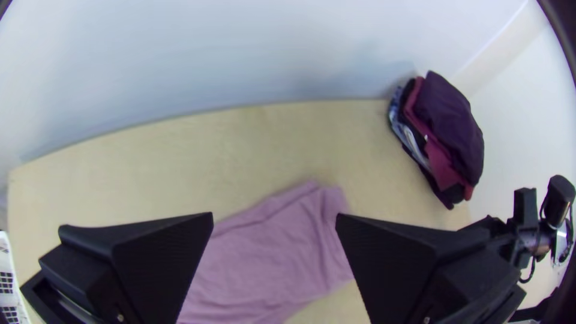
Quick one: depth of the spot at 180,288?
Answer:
0.068 m
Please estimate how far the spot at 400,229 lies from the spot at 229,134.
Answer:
0.297 m
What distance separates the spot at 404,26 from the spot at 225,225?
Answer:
0.524 m
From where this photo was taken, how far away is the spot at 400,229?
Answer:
0.062 m
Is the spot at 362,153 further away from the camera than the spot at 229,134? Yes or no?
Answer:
yes
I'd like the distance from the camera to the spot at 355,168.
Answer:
0.363 m
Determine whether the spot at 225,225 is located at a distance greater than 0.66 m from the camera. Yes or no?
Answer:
no
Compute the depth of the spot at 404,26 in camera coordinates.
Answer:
0.305 m
